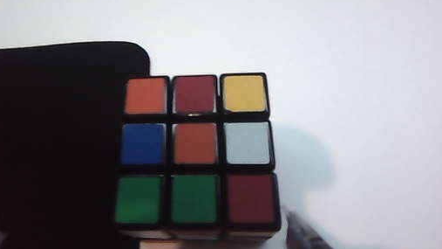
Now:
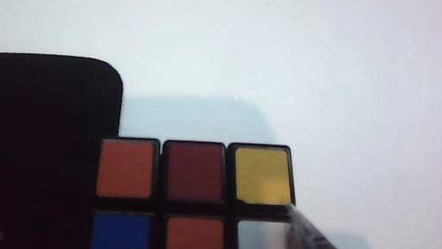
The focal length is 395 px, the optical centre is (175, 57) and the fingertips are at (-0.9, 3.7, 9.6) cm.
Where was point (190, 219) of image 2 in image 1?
[192, 124]
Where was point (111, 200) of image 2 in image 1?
[135, 116]
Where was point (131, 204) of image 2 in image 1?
[149, 119]
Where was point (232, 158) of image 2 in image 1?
[222, 84]
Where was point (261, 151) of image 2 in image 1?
[243, 77]
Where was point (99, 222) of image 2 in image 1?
[127, 130]
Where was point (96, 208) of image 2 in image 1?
[124, 123]
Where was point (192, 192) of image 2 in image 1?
[193, 107]
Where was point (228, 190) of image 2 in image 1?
[220, 104]
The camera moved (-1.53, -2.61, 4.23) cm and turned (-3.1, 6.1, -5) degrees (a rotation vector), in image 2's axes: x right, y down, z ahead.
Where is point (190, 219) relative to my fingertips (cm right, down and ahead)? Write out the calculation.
Match in image 1: (192, 124)
Lens distortion: small
Without the rotation = (192, 124) rotated by (3.1, -6.1, 5) degrees = (145, 102)
Parallax in y = 102 - 219 = -117 px
Pixels from centre = 102 - 57 = 45 px
Depth = (focal length × move down - pixels from centre × move ahead) / parallax = (395 × (-2.61) - 45 × 4.23) / (-117) = (-1030.95 - 190.35) / (-117) = -1221.3 / (-117) = 10.4 cm
Right of the camera = (x - centre x) × depth / focal length = (190 - 175) × 10.4 / 395 = 0.4 cm
Down from the camera = (y - centre y) × depth / focal length = (219 - 57) × 10.4 / 395 = 4.3 cm
From the fingertips = (right, down, depth) - fingertips = (0.4, 4.3, 10.4) - (-0.9, 3.7, 9.6) = (1.3, 0.6, 0.8) cm
Between the fingers? yes
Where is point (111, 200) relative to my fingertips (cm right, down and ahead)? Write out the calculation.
Match in image 1: (135, 116)
Lens distortion: small
Without the rotation = (135, 116) rotated by (3.1, -6.1, 5) degrees = (88, 90)
Parallax in y = 90 - 200 = -110 px
Pixels from centre = 90 - 57 = 33 px
Depth = (focal length × move down - pixels from centre × move ahead) / parallax = (395 × (-2.61) - 33 × 4.23) / (-110) = (-1030.95 - 139.59) / (-110) = -1170.54 / (-110) = 10.6 cm
Right of the camera = (x - centre x) × depth / focal length = (111 - 175) × 10.6 / 395 = -1.7 cm
Down from the camera = (y - centre y) × depth / focal length = (200 - 57) × 10.6 / 395 = 3.8 cm
From the fingertips = (right, down, depth) - fingertips = (-1.7, 3.8, 10.6) - (-0.9, 3.7, 9.6) = (-0.8, 0.1, 1.0) cm
Between the fingers? maybe
